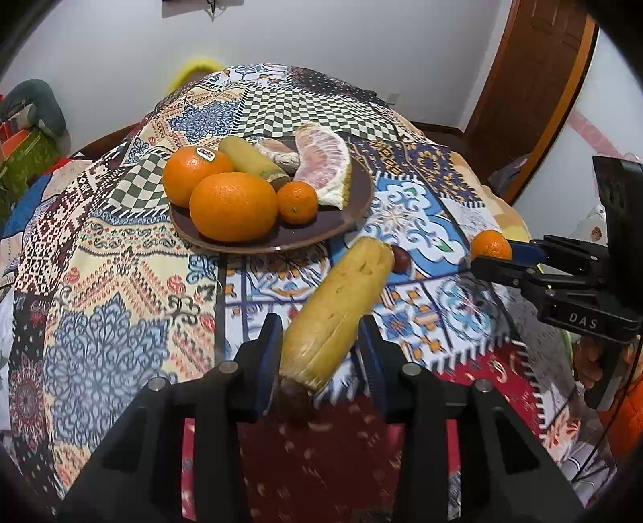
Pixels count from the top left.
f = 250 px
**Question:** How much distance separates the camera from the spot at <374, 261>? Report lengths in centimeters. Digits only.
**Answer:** 15.0

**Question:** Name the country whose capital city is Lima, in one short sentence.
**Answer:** Lima is the capital of Peru.

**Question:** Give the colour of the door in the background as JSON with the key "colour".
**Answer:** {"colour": "brown"}

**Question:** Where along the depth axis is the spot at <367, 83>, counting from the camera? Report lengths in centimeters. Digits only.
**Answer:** 130.2

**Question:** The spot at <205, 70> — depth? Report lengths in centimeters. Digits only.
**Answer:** 88.5

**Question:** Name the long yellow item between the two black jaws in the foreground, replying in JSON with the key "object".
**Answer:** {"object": "banana"}

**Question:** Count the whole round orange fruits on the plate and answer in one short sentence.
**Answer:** There are three whole round orange fruits on the plate.

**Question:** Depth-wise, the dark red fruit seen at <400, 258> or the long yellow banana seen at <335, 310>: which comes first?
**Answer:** long yellow banana

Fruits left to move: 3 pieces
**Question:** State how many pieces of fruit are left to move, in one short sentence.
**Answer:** There are 3 pieces of fruit left to move.

